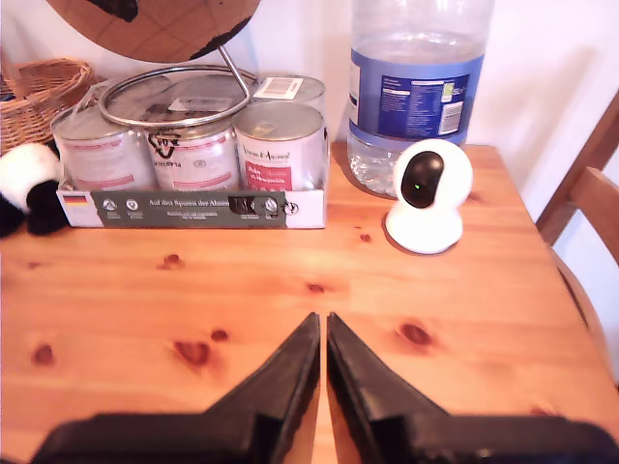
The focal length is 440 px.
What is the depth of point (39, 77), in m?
0.661
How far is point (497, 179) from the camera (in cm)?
62.3
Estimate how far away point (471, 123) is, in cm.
68.0
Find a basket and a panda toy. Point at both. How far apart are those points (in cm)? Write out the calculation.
Basket: at (24, 113), depth ≈ 55.5 cm
Panda toy: at (31, 173), depth ≈ 52.4 cm
Difference across the image ≈ 8.6 cm
Depth difference = 55.5 − 52.4 = 3.1 cm
Straight-line distance = √(difference across the image² + depth difference²) = √(8.6² + 3.1²) = 9.1 cm
